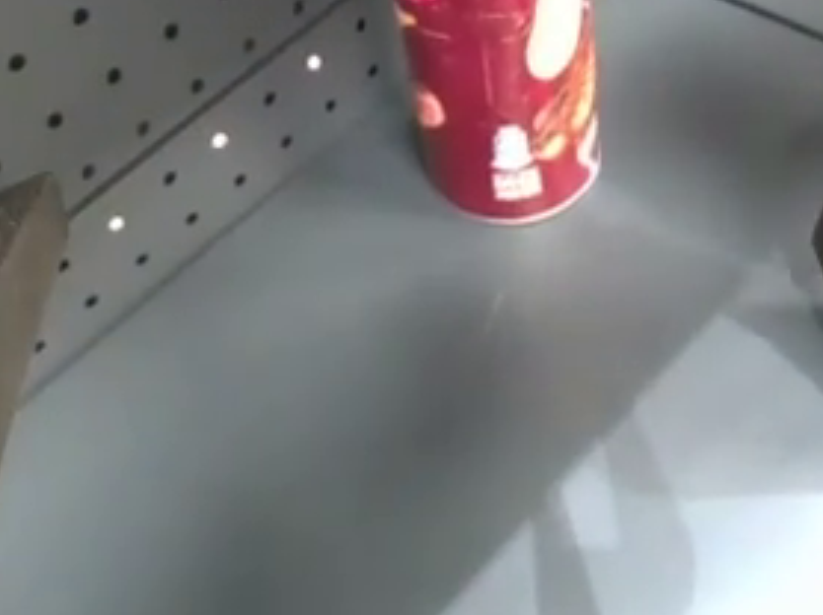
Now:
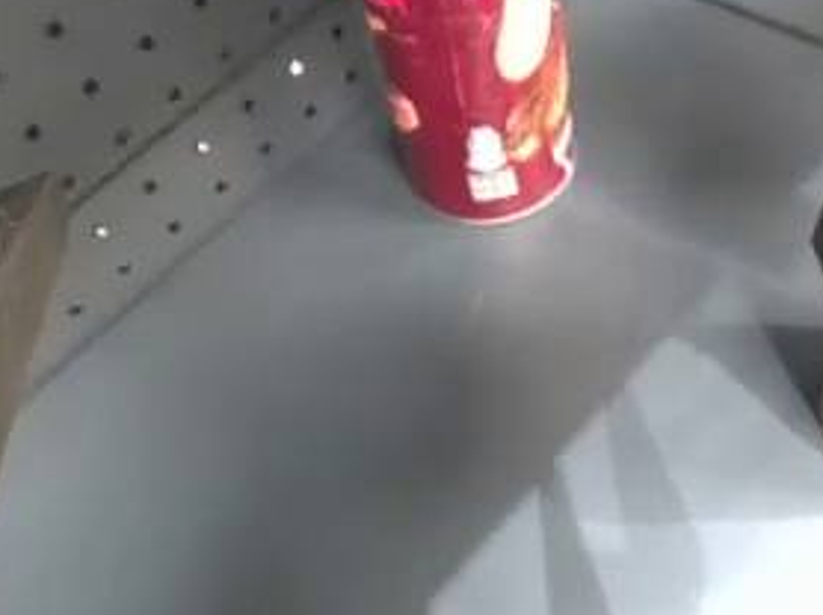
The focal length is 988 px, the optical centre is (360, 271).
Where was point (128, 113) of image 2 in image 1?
[151, 103]
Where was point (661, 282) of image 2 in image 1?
[686, 285]
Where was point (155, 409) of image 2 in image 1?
[172, 403]
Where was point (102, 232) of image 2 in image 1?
[118, 222]
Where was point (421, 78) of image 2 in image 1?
[449, 74]
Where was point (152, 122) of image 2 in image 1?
[173, 113]
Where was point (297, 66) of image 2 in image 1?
[315, 60]
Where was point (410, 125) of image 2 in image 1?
[434, 121]
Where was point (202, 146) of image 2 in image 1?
[222, 138]
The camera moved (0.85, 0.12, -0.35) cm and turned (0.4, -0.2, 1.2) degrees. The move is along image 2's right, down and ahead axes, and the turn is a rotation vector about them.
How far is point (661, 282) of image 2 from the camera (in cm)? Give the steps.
Match in image 1: (686, 285)
Lens distortion: small
With the camera's turn undone = (686, 285) rotated by (-0.4, 0.2, -1.2) degrees = (690, 285)
Shift in x = 690 - 661 = 29 px
Pixels from centre = 690 - 360 = 330 px
Depth = (focal length * move right - pixels from centre * move ahead) / shift = (988 * 0.85 - 330 * (-0.35)) / 29 = (839.8 - (-115.5)) / 29 = 955.3 / 29 = 32.9 cm
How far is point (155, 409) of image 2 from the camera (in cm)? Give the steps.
Match in image 1: (172, 403)
Lens distortion: small
With the camera's turn undone = (172, 403) rotated by (-0.4, 0.2, -1.2) degrees = (178, 414)
Shift in x = 178 - 155 = 23 px
Pixels from centre = 178 - 360 = -182 px
Depth = (focal length * move right - pixels from centre * move ahead) / shift = (988 * 0.85 - (-182) * (-0.35)) / 23 = (839.8 - 63.7) / 23 = 776.1 / 23 = 33.7 cm
